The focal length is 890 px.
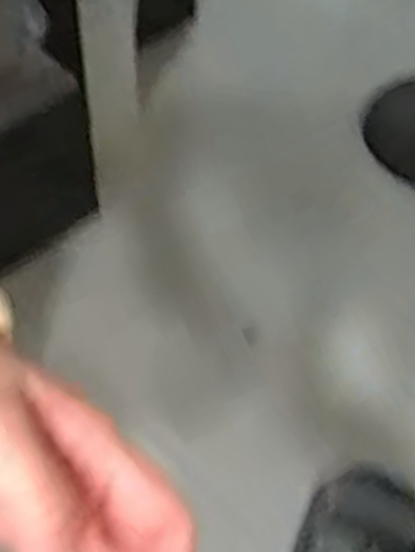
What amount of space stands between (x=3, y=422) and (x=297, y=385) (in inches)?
51.42

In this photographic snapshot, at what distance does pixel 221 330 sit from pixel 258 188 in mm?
288

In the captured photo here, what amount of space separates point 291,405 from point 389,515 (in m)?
1.388

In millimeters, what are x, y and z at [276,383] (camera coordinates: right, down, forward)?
(122, 185, 1586)

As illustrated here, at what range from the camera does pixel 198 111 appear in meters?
1.839

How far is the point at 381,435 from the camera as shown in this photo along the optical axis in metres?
1.442

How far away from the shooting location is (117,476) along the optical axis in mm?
314

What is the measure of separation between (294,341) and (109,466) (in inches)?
51.45

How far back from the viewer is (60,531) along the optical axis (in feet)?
0.938

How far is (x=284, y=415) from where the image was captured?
5.090ft

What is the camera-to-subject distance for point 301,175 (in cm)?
169.3

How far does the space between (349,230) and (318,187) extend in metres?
0.112

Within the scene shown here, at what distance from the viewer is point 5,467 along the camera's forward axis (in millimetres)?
286

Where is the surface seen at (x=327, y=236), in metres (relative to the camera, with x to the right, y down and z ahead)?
(0.221, -0.073, 1.643)

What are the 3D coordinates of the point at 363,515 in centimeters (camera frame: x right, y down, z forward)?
(3.2, 4.8, 18.7)

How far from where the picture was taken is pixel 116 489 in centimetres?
31.4

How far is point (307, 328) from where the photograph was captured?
5.266 feet
